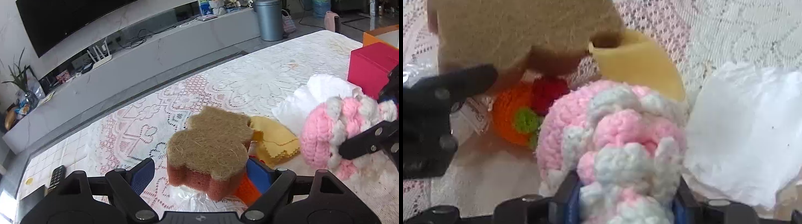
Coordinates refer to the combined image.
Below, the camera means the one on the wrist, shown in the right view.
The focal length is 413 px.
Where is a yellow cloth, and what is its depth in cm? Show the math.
Location: (639, 62)
Opposite edges: (590, 45), (678, 72)
Span in the image = √((678 − 590)² + (72 − 45)²) = 92 px
Real span ≈ 6.2 cm
Distance = focal length × real span ÷ span in the image = 413 × 6.2 ÷ 92 = 27.8 cm
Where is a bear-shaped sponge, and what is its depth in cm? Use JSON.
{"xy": [524, 24], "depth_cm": 23.5}
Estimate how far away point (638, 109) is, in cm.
13.8
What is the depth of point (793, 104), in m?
0.257
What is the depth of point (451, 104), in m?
0.173
